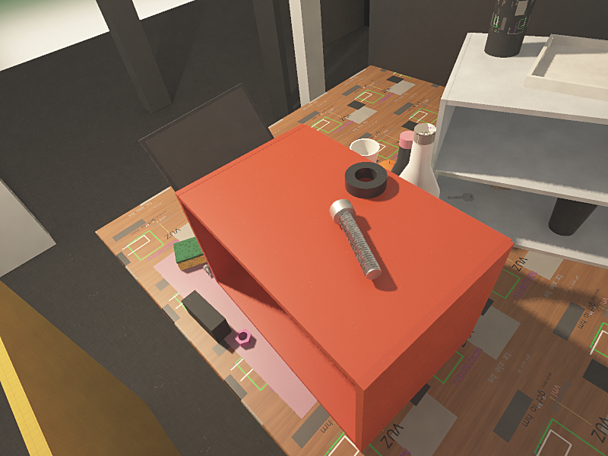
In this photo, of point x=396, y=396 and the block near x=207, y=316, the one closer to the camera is point x=396, y=396.
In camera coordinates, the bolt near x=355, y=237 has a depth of 45.4 cm.
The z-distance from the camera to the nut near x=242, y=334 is 66.7 cm.
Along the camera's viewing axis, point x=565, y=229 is 72.6 cm out.
